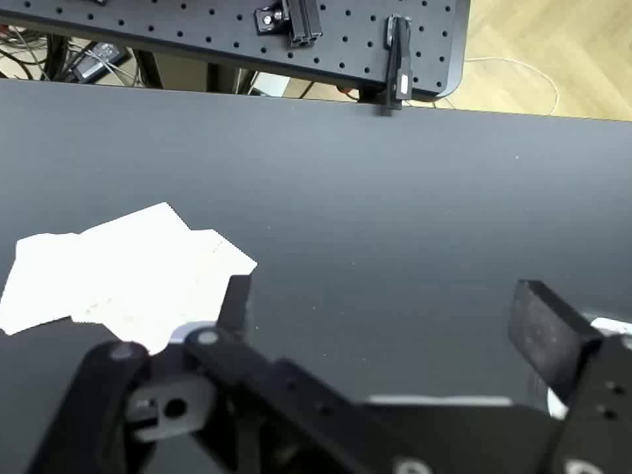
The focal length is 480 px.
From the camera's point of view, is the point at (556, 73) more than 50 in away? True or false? true
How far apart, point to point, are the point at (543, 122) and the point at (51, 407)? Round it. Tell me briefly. Estimated: 26 in.
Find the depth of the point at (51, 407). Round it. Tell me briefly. Roughly 20 in.
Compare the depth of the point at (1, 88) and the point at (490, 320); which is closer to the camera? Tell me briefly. Pretty sure it's the point at (1, 88).
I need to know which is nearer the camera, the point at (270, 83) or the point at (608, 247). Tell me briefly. It looks like the point at (608, 247) is nearer.
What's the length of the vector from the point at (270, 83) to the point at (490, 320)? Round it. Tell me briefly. Roughly 33 in in a straight line.
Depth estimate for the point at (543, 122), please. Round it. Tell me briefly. 25 in or so.
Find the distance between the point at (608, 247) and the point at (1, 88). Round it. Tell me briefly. Around 29 in, point to point.
